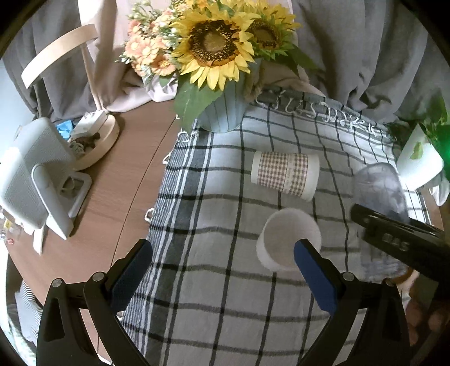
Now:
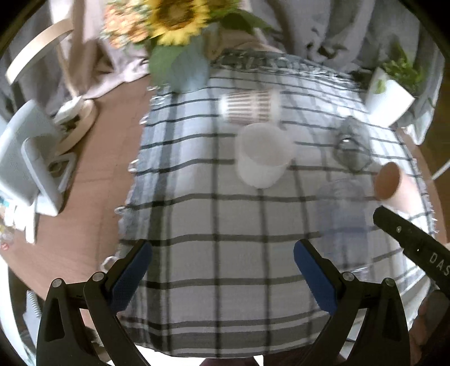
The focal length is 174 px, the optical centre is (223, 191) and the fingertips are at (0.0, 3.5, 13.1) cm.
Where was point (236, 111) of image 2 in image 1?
[267, 178]
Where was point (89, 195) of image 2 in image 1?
[99, 234]
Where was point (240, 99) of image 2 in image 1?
[275, 166]
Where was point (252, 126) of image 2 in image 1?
[282, 212]
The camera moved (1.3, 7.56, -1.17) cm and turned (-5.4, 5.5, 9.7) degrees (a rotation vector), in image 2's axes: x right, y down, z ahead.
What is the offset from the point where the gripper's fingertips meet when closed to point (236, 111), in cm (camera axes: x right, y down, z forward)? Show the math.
In image 1: (267, 178)
Lens distortion: too large to triangulate
Estimated depth ≈ 24.9 cm
Right of the camera ≈ 2.0 cm
Down from the camera ≈ -12.4 cm
Offset = (right, down, depth) - fingertips = (2.0, -12.4, 24.9) - (0.0, 3.5, 13.1) = (2.0, -15.9, 11.8) cm
If I closed now, would that point be between the fingertips? no
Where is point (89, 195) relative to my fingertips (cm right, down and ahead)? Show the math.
In image 1: (99, 234)
Lens distortion: too large to triangulate
Estimated depth ≈ 23.2 cm
Right of the camera ≈ -23.0 cm
Down from the camera ≈ 0.8 cm
Offset = (right, down, depth) - fingertips = (-23.0, 0.8, 23.2) - (0.0, 3.5, 13.1) = (-23.0, -2.7, 10.1) cm
If I closed now, would that point be between the fingertips? no
